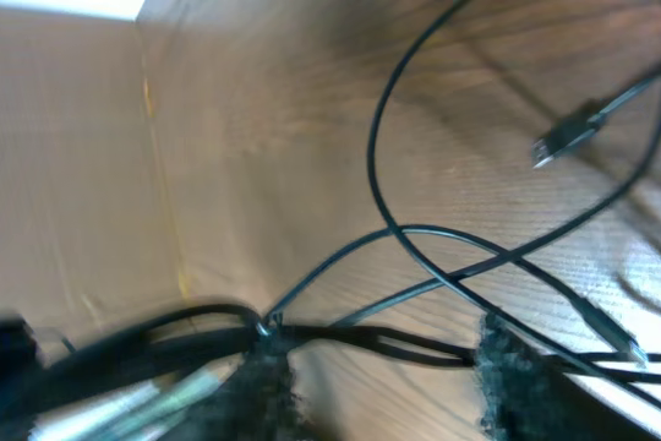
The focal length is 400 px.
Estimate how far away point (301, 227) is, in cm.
45.4
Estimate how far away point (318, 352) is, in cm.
47.9
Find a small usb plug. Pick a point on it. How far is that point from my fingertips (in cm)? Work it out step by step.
Where the fingertips would meet: pixel (370, 364), depth ≈ 9.5 cm
Small usb plug: pixel (577, 128), depth ≈ 21.0 cm
Ahead = object depth − fingertip depth = 21.0 − 9.5 = 11.5 cm
Right of the fingertips ≈ 11.0 cm
Down from the fingertips ≈ -8.3 cm
Distance = √(ahead² + right² + down²) = √(11.5² + 11.0² + (-8.3)²) = 17.9 cm
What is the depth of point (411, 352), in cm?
34.9
